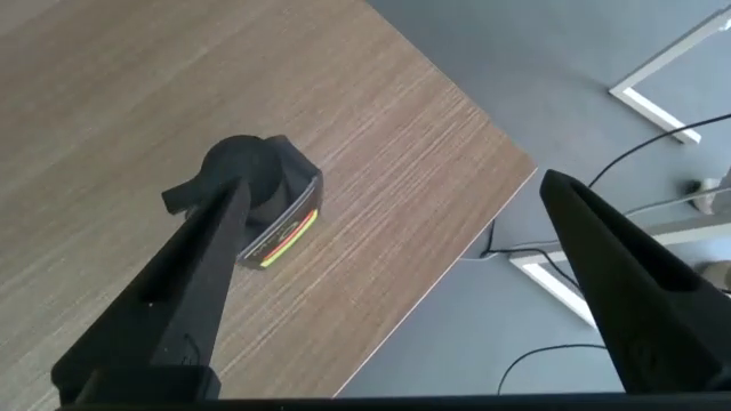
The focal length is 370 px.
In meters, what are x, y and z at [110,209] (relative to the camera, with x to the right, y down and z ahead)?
(-0.178, 0.005, 0.259)

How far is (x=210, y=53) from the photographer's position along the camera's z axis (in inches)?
11.75

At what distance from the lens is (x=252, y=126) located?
0.949 ft

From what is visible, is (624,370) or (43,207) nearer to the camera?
(624,370)

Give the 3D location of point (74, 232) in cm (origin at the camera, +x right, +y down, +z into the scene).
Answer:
(-19.8, 2.1, 25.3)

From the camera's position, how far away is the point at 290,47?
0.311 metres

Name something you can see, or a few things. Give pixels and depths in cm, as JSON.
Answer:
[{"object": "black bottle", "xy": [281, 188], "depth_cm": 15.4}]

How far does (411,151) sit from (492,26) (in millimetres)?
1257

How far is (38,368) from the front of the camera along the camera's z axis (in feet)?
0.760

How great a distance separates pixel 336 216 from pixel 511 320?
1.026m

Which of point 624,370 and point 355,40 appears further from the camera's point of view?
point 355,40

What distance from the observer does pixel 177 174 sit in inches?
10.72

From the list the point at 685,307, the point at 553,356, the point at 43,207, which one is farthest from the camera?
the point at 553,356

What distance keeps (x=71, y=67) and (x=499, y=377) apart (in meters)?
1.195

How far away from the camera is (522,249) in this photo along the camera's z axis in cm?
116.2

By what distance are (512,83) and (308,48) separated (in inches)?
46.15

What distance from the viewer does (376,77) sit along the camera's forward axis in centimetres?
31.8

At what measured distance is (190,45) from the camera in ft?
0.975
